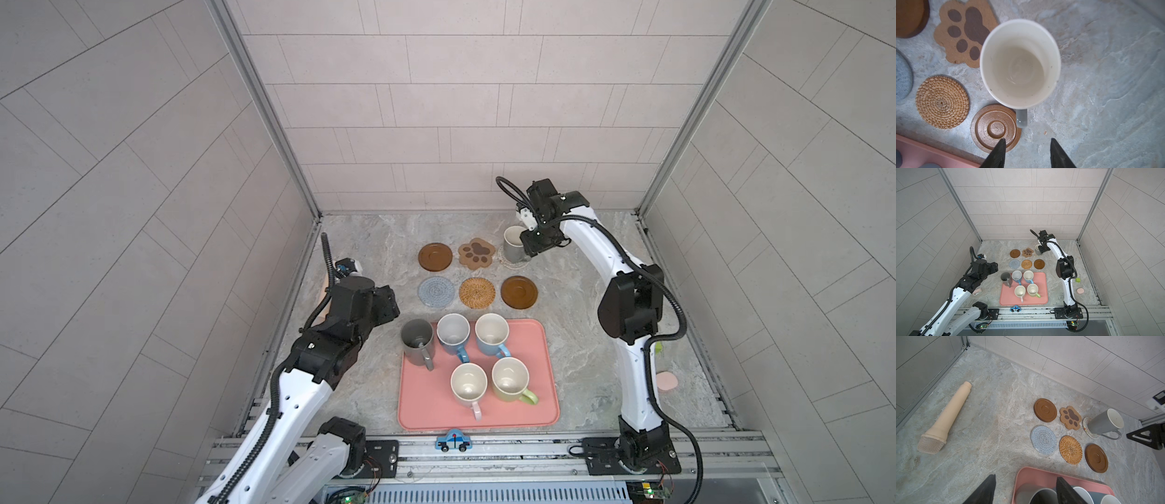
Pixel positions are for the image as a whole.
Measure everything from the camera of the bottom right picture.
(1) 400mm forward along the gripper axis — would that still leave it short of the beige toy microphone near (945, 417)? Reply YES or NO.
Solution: NO.
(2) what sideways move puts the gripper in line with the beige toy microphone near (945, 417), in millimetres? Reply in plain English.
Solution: Best guess: 221mm to the left.
